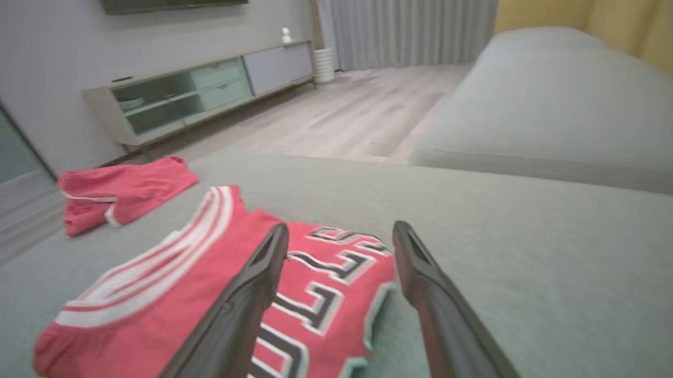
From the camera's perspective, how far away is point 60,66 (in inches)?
57.00

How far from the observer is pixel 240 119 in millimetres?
2291

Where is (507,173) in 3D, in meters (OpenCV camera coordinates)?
(0.279, -0.060, 0.419)

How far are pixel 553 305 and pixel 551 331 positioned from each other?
0.02 metres

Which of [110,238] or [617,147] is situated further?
[617,147]

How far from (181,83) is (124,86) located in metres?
0.36

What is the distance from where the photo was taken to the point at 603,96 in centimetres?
48.7

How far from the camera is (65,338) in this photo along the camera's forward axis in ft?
0.56

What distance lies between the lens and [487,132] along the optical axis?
0.46 meters

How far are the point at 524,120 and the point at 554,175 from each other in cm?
13.2

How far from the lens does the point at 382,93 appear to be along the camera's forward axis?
7.479 ft

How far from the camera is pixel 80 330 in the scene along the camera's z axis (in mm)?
170

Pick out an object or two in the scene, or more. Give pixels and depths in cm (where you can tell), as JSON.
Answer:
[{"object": "garment", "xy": [221, 284]}, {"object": "shorts", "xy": [115, 191], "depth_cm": 34.8}]

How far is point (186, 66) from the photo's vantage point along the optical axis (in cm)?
173.6

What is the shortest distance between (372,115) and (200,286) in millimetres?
1782

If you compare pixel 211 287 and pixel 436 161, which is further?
pixel 436 161

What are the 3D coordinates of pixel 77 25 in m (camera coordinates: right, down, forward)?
(-1.579, -1.123, 1.460)

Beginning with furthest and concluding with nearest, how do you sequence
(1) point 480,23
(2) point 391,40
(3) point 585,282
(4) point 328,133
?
(2) point 391,40 > (1) point 480,23 > (4) point 328,133 > (3) point 585,282
